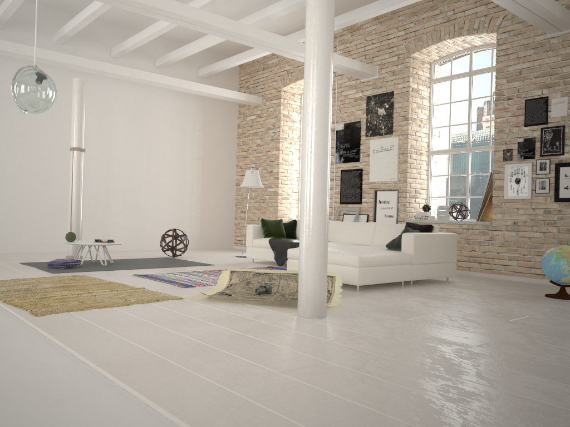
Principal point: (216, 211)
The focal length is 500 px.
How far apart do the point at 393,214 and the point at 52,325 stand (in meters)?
6.87

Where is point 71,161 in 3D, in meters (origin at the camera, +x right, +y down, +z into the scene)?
(-2.49, -0.85, 8.50)

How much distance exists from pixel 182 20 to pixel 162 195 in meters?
5.03

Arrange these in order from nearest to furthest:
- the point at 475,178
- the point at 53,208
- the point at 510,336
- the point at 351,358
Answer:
1. the point at 351,358
2. the point at 510,336
3. the point at 475,178
4. the point at 53,208

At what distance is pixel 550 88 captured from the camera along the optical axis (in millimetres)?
6935

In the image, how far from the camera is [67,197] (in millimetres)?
9926

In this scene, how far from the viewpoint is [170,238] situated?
37.3 feet

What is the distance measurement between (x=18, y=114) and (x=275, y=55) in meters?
5.79

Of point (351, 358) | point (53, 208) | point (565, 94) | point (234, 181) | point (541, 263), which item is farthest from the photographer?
point (234, 181)

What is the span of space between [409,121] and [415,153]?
1.87 ft

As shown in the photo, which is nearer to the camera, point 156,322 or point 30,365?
point 30,365

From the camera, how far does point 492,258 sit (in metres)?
7.49

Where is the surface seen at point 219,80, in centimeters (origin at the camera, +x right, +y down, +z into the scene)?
(7, -320, 1215)

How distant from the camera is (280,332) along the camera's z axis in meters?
3.57

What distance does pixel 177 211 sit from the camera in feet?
37.7

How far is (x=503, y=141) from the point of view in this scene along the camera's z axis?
741 centimetres

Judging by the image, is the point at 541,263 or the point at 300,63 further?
the point at 300,63

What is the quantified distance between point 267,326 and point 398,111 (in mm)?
6396

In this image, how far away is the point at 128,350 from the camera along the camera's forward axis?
118 inches

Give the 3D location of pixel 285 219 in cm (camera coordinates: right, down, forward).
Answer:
(158, 21, 1138)

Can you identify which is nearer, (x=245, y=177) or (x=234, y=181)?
(x=245, y=177)

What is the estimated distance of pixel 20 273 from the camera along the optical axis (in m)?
6.38

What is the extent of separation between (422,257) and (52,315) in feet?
15.2
